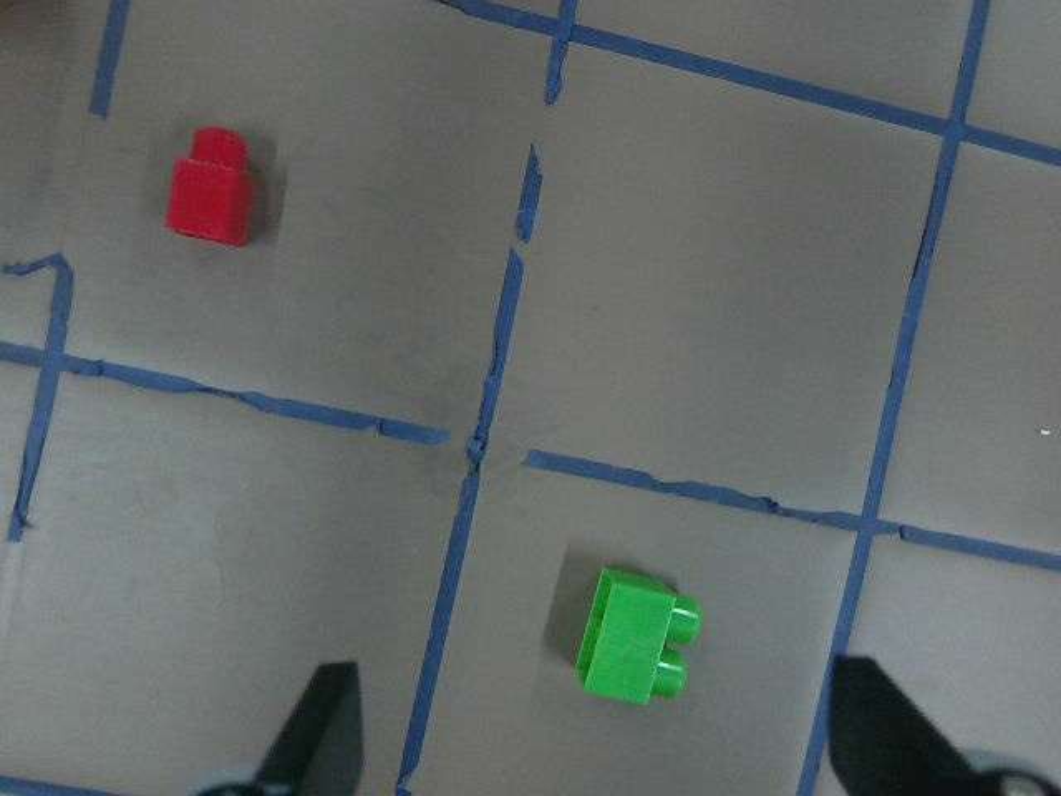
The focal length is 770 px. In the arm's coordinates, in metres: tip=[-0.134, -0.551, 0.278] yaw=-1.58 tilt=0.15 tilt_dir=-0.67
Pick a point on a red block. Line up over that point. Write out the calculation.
Red block: at (211, 186)
Going straight down, the gripper lands at: (510, 504)
Error right in the image ≈ -0.152 m
Error up in the image ≈ 0.172 m
Image right, in the arm's axes = (cos(yaw), sin(yaw)) = (cos(-1.58), sin(-1.58)) = (-0.009, -1.000)
Image up, in the arm's axes = (-sin(yaw), cos(yaw)) = (1.000, -0.009)
Move = error right * image right + error up * image up = -0.152 * (-0.009, -1.000) + 0.172 * (1.000, -0.009) = (0.173, 0.150) m
Goal = tip + move = (-0.134, -0.551) + (0.173, 0.150) = (0.039, -0.401) m
Length of the move = sqrt(0.173^2 + 0.150^2) = 0.229 m
Lined up to begin with (within 0.02 m)? 0.229 >= 0.02, so no
